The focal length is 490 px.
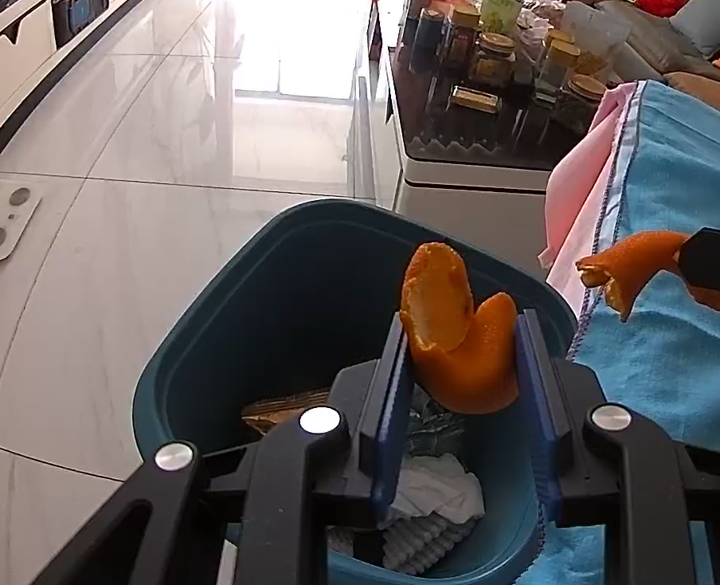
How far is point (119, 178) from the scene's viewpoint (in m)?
1.200

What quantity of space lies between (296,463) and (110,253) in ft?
3.713

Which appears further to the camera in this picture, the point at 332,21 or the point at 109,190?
the point at 332,21

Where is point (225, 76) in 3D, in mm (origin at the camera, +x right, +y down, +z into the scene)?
(-515, -742, 1601)

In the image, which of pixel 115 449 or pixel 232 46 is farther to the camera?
pixel 232 46

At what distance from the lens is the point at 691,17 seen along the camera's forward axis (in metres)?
1.508

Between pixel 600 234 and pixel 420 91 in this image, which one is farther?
pixel 420 91

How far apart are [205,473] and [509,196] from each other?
0.787 metres

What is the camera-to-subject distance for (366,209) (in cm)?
27.7

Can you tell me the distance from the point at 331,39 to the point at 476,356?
2.087 m

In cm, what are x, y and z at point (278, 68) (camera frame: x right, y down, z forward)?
(-33.0, -80.2, 167.1)

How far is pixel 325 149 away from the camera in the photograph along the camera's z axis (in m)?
1.386

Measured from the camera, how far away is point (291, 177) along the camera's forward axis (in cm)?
129.1

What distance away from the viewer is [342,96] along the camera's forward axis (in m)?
1.589

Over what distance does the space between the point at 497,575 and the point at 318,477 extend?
125 millimetres

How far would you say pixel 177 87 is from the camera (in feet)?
4.978

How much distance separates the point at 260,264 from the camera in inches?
10.15
